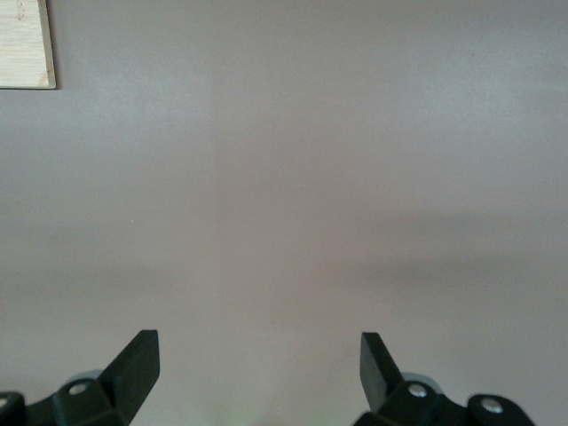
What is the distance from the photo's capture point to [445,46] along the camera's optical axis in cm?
49.9

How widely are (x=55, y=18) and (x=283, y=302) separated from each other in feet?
1.821

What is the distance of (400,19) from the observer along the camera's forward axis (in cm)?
49.2

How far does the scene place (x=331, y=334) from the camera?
0.596m

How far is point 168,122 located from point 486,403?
527mm

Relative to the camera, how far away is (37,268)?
57.6cm

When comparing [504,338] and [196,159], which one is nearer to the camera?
[196,159]

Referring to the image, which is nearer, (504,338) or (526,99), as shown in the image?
(526,99)

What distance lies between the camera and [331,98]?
51.6 cm

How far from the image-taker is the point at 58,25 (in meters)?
0.499

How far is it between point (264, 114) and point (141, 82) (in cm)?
19.0

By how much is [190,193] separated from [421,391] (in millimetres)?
493

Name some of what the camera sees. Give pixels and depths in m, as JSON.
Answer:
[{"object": "light wooden board", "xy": [25, 42], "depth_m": 0.500}, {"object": "plain brown table", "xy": [293, 187], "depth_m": 0.544}]

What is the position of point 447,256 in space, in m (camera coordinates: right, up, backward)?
(0.267, -0.069, -0.565)

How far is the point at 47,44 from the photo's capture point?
1.646 ft

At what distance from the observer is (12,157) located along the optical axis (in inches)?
21.19

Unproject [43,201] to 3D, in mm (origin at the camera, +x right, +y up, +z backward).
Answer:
(-395, 20, -552)
